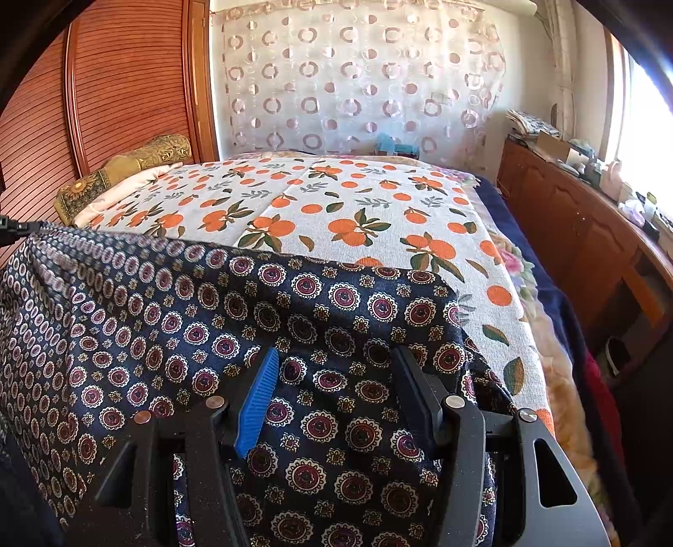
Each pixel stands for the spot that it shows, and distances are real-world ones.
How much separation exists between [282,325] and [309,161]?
0.302 metres

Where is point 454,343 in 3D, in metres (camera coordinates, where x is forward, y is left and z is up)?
(0.105, -0.052, -0.026)

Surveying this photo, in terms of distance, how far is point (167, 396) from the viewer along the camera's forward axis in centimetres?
10.2

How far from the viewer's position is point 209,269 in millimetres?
142

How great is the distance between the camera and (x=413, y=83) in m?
1.367

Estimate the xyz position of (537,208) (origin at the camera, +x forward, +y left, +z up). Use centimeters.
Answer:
(111.2, -113.3, 43.2)

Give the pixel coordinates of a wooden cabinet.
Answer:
[567,219]

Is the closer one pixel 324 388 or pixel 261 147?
pixel 324 388

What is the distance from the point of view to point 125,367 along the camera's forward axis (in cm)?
11.0

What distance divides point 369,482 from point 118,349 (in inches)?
6.25

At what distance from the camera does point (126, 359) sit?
4.48 inches

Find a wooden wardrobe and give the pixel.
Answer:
(105, 83)

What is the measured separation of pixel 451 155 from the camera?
63.63 inches

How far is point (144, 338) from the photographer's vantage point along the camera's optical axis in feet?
0.409

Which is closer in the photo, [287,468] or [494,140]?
[287,468]

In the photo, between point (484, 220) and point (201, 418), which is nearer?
point (201, 418)

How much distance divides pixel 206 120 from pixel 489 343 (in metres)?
2.390

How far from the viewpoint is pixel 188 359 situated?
0.118 m

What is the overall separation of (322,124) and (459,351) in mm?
2043
